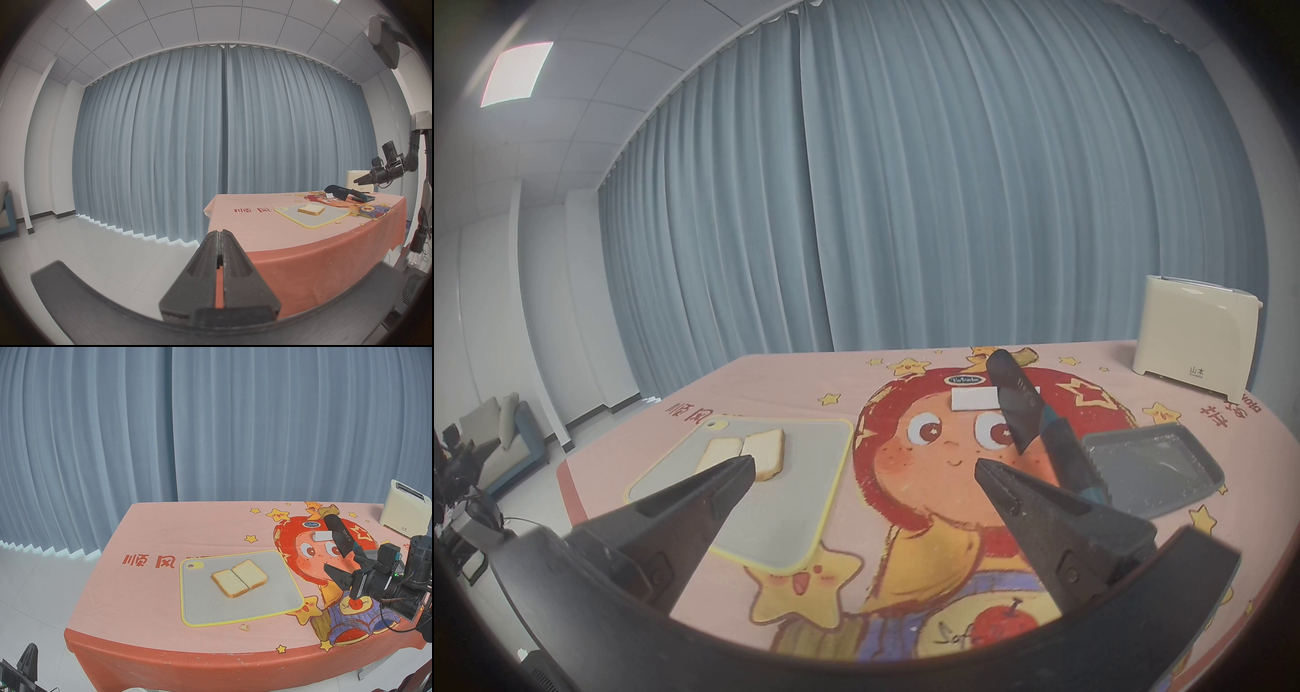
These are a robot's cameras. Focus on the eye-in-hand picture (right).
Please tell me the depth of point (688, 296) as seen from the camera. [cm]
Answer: It's roughly 138.1 centimeters from the lens.
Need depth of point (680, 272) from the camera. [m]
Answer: It's about 1.334 meters away.
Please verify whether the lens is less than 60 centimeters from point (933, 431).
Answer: Yes
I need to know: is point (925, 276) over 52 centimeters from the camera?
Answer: Yes
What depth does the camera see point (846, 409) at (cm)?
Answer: Close to 33.3 centimeters.
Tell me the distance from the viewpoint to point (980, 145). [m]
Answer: About 0.675 meters.
